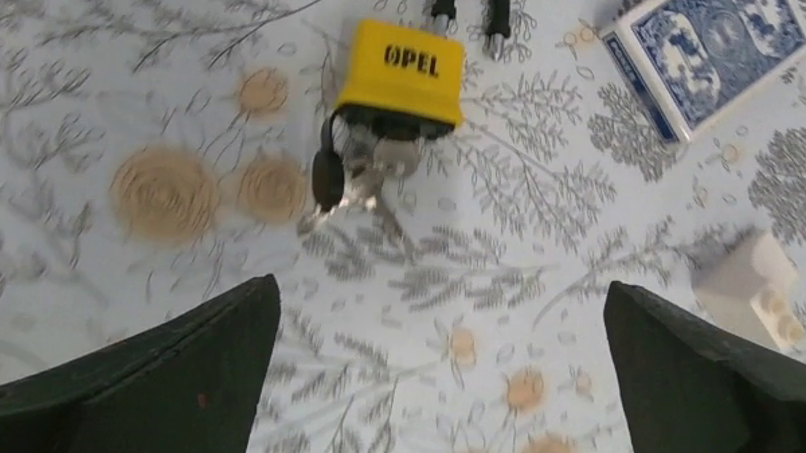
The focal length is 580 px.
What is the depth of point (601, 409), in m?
0.28
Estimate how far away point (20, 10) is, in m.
0.21
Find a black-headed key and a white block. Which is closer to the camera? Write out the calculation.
Black-headed key: at (329, 176), depth ≈ 21.4 cm
White block: at (752, 280), depth ≈ 26.2 cm
Comparison: 21.4 < 26.2
Closer: black-headed key
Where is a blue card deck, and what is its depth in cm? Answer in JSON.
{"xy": [712, 31], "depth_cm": 26.1}
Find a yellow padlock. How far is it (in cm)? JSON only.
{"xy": [403, 71], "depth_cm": 21.8}
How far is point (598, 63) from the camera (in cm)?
26.8
